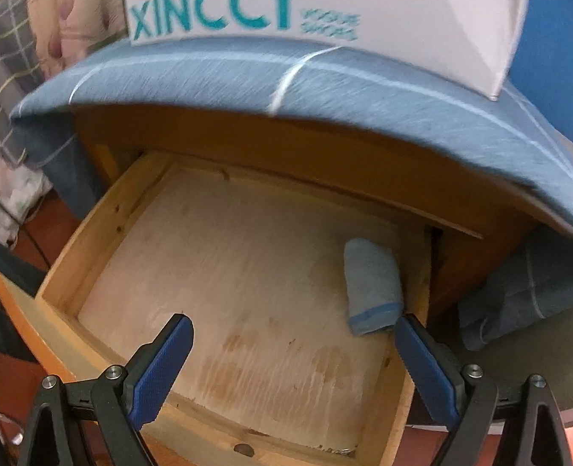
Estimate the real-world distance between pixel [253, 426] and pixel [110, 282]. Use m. Approximately 0.22 m.
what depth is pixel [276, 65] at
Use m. That's 0.08 m.
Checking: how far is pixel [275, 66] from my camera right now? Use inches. Around 3 in.
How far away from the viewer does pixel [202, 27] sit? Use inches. Maybe 5 in.
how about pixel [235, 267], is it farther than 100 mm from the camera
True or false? true
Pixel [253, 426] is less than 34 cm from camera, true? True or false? true
